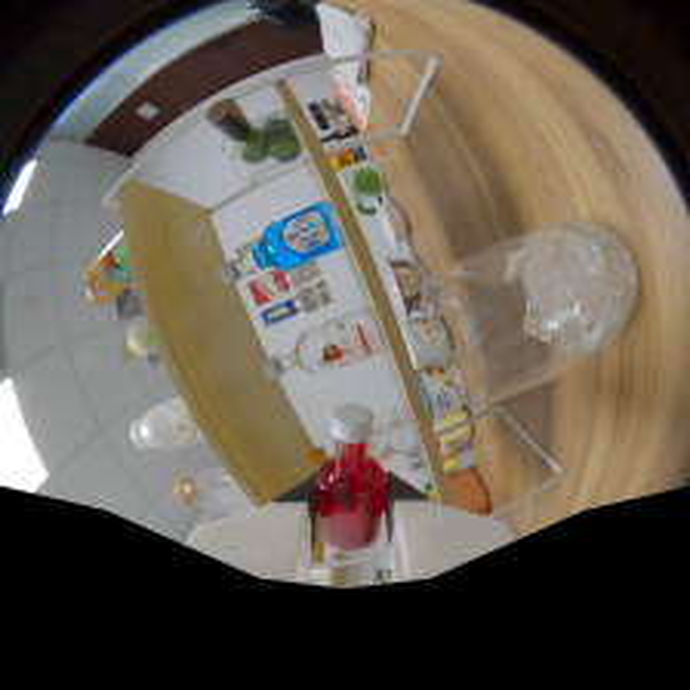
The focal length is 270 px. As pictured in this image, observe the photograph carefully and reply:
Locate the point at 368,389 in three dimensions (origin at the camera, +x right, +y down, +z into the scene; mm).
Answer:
(183, 342, 2132)

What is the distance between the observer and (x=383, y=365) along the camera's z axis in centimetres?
207.4

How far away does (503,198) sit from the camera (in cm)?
19.0

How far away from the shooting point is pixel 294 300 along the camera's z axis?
6.525ft

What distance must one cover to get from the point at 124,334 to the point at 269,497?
81.87 inches

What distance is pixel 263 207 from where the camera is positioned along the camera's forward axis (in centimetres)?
180.8

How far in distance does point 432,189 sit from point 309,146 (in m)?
0.26

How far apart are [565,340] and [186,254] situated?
1.069 ft

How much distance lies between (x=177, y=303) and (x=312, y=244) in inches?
5.46

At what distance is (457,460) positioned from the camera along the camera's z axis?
697mm

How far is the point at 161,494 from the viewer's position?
1320 mm

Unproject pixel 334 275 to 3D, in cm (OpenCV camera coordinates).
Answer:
(-8.1, -52.4, 193.2)

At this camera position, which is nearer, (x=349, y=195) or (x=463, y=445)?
(x=349, y=195)

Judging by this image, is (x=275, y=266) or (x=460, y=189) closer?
(x=275, y=266)

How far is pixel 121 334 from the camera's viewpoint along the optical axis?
59.07 inches

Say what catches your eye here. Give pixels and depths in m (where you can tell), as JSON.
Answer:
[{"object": "wooden table", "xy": [633, 170]}, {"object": "clear glass", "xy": [515, 324]}, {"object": "red label", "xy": [331, 346], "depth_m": 0.193}]

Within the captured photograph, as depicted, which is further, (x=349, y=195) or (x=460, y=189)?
(x=349, y=195)

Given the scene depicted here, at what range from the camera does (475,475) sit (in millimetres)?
689
